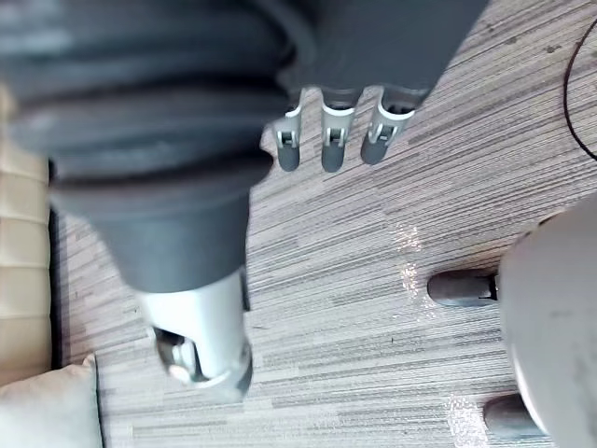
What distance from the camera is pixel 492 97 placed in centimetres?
52.5

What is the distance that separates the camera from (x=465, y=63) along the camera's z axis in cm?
55.6

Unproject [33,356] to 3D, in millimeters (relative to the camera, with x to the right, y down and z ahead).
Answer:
(-967, 455, 1029)

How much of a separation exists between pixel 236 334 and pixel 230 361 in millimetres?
15

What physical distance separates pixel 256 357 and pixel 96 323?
739 mm

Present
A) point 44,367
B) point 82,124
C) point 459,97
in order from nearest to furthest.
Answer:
point 82,124
point 459,97
point 44,367

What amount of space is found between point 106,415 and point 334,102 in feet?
4.212

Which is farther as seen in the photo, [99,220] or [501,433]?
[501,433]

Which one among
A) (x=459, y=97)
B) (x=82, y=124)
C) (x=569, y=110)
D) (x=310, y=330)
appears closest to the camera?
(x=82, y=124)

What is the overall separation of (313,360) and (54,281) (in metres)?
1.218

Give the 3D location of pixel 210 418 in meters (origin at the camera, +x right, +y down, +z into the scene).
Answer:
(-0.224, 0.510, 0.773)

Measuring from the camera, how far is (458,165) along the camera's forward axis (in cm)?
53.9

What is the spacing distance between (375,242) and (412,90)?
564mm

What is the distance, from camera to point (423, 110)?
582mm

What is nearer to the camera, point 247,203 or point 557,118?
point 247,203

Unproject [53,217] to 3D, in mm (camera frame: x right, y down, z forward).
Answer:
(-1102, -81, 1290)

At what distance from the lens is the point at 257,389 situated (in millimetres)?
722

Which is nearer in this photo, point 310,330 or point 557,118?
point 557,118

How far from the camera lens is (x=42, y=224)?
120.3 cm

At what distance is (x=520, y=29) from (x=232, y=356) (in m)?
0.747

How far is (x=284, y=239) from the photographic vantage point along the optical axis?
2.387 feet

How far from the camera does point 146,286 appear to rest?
77 millimetres

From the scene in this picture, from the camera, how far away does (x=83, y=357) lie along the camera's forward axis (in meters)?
1.082
